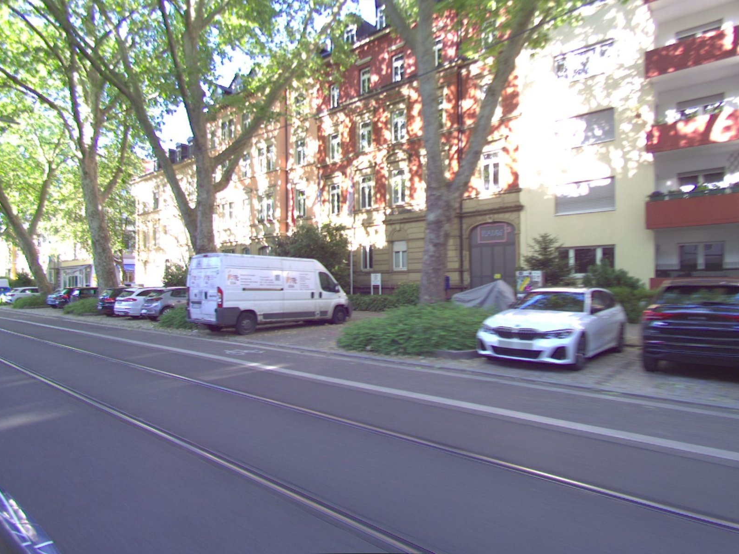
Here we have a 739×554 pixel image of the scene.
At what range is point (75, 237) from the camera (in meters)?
44.3

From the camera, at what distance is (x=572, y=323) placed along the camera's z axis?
7.93 m

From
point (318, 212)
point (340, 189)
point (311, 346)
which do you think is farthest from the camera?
point (340, 189)

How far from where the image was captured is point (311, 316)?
634 inches

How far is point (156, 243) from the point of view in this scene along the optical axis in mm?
47003

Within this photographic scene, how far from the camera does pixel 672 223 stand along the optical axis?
16601 millimetres

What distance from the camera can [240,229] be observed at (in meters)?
35.1

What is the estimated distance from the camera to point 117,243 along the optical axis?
4496cm

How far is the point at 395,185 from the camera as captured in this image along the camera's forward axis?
87.8 ft

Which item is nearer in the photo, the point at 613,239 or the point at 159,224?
the point at 613,239

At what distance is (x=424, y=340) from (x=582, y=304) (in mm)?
3475

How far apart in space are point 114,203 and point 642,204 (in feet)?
160

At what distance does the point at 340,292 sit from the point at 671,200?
12443mm

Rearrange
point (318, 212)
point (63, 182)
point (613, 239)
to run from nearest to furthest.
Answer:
point (613, 239), point (318, 212), point (63, 182)

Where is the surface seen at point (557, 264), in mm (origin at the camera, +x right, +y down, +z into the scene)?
(7234, -479, 17661)

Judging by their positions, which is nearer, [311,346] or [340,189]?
[311,346]

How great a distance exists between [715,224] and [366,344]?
13.6 m

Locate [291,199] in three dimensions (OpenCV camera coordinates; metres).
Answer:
(-4.74, -4.53, 27.84)

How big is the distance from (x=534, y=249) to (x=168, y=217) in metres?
36.3

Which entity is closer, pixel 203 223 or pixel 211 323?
pixel 211 323

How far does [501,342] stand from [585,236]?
13.2m

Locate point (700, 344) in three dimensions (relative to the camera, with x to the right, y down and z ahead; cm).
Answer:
(505, 100, 700)

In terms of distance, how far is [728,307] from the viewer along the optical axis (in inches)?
268
